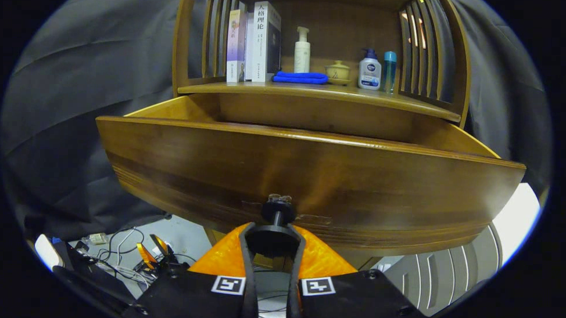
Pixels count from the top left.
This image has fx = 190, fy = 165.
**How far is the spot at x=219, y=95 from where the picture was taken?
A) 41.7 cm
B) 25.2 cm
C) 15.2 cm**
A

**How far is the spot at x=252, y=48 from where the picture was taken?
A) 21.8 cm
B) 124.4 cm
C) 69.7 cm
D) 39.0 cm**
D

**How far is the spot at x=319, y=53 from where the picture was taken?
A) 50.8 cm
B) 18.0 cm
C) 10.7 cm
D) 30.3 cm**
A

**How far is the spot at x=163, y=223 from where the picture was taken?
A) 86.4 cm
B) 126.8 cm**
A

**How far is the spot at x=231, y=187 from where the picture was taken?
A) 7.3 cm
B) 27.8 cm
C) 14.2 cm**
C

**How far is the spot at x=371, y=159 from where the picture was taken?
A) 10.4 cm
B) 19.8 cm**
A

